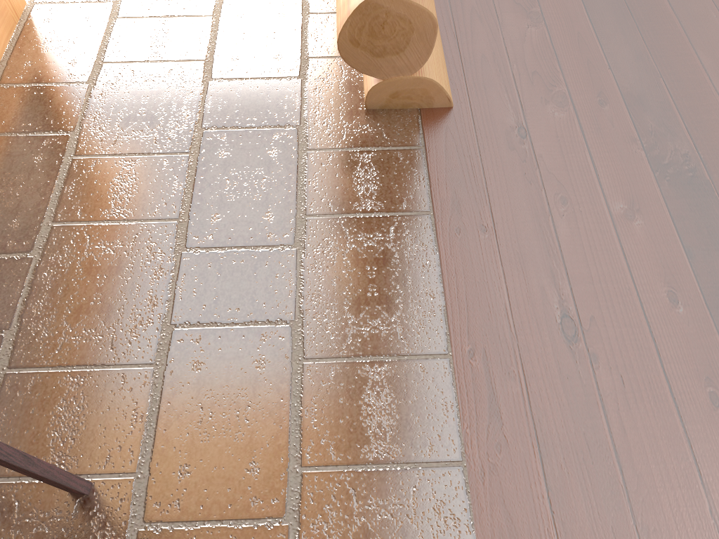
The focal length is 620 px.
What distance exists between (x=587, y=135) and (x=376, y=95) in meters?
0.77

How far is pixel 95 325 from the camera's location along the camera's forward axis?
5.90ft

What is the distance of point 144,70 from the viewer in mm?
2449

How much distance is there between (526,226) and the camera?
2.00 m

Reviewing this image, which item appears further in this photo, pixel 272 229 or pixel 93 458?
pixel 272 229

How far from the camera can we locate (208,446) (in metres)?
1.60

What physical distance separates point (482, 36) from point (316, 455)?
185 cm

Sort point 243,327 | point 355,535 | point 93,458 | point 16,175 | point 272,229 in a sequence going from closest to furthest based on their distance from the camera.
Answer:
point 355,535, point 93,458, point 243,327, point 272,229, point 16,175

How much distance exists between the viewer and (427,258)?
193 cm

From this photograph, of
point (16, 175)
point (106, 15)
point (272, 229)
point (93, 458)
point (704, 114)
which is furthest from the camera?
point (106, 15)

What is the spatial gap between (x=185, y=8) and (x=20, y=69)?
2.34 ft

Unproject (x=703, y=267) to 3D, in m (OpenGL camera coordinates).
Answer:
(1.05, 0.01, -1.91)

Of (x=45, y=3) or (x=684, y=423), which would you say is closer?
(x=684, y=423)

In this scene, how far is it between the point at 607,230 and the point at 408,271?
2.18ft

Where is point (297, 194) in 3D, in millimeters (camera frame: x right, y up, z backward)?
(-208, 250, -2080)

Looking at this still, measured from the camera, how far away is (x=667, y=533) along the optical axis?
1.47 meters

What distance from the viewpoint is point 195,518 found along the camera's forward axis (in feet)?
4.91

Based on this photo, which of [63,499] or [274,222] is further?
[274,222]

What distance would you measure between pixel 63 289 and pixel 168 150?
2.03ft

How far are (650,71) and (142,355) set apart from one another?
214 centimetres

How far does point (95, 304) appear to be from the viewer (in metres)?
1.84

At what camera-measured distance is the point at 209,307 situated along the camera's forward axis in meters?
1.83

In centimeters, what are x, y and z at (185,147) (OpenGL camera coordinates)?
(-62, 43, -221)
